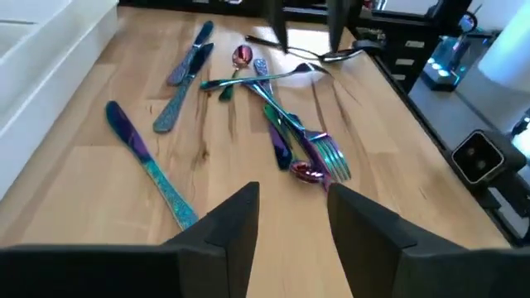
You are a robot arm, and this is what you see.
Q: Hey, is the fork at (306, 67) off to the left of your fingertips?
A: no
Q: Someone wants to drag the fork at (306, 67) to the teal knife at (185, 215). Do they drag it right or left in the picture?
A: left
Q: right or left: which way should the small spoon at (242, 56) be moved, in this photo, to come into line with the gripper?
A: right
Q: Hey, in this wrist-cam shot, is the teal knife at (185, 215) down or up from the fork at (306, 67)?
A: down
